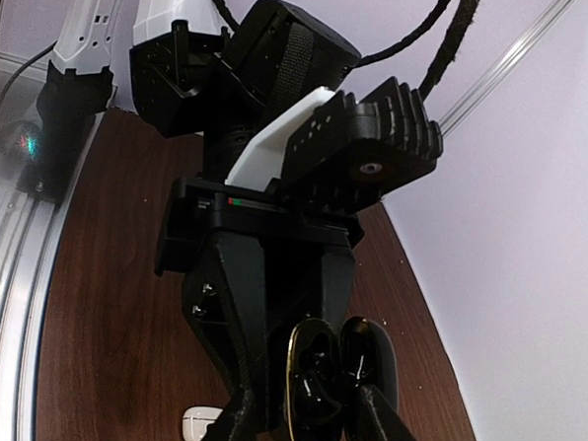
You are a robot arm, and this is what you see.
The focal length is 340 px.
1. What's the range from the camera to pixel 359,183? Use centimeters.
~11.3cm.
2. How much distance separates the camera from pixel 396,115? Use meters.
~0.087m.
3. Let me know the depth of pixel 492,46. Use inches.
~24.5in.
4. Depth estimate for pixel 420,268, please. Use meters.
~0.772m.
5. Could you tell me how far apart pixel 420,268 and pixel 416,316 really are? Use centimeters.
~15.9cm.
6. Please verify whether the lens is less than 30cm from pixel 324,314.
Yes.
